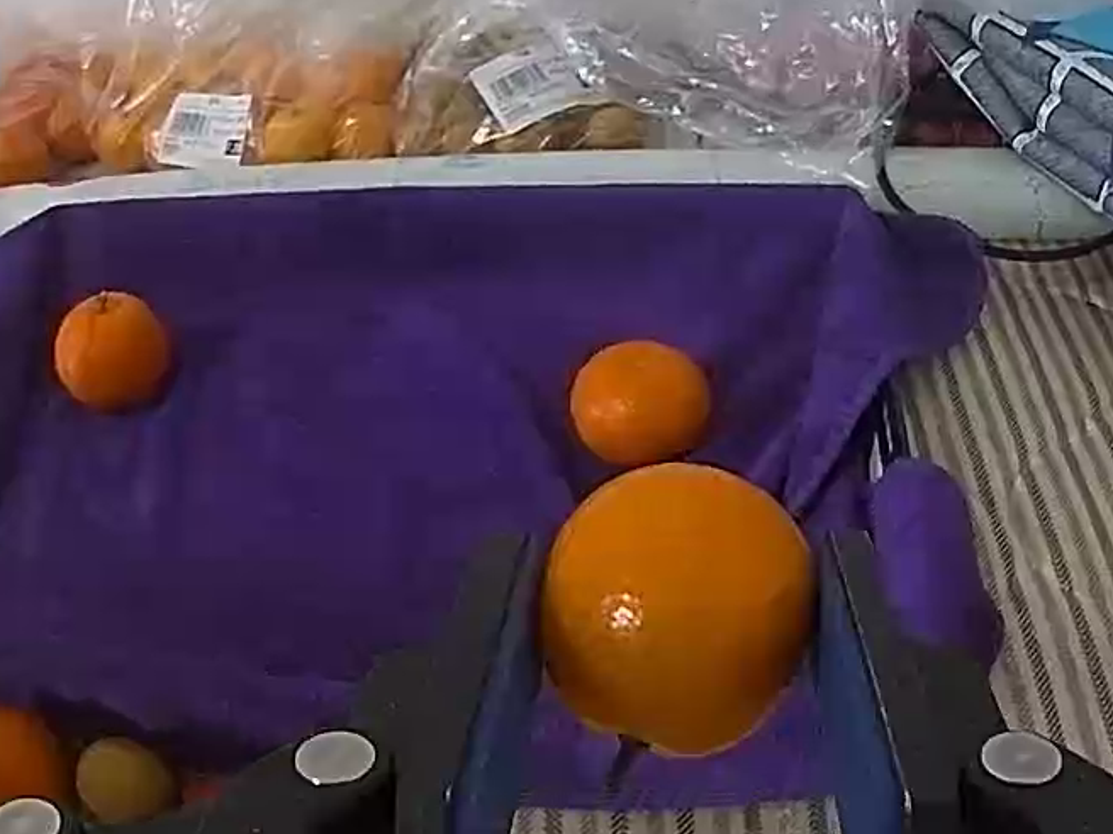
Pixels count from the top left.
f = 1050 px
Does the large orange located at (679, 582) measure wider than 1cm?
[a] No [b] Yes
[b] Yes
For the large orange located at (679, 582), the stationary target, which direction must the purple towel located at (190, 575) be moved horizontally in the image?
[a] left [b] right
[b] right
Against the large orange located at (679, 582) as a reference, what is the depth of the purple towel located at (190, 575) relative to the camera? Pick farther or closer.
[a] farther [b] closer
[a] farther
